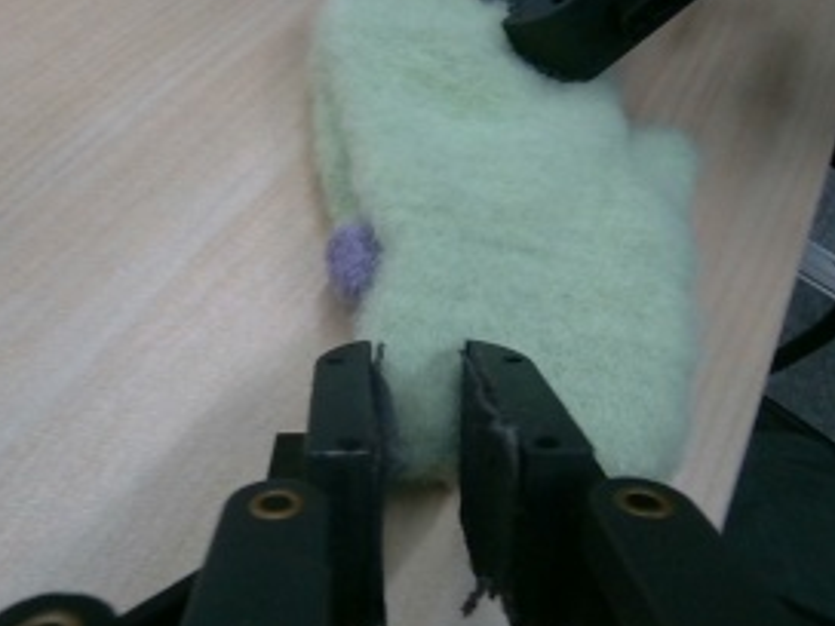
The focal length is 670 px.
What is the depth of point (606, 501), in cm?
6.5
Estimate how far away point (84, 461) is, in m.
0.102
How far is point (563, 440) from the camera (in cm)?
7.0
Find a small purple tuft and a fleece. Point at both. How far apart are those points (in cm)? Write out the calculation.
Small purple tuft: at (354, 250), depth ≈ 10.4 cm
Fleece: at (508, 200), depth ≈ 10.7 cm
Difference in the image plane ≈ 2.6 cm
Depth difference = 10.7 − 10.4 = 0.3 cm
Total distance = √(difference in the image plane² + depth difference²) = √(2.6² + 0.3²) = 2.6 cm
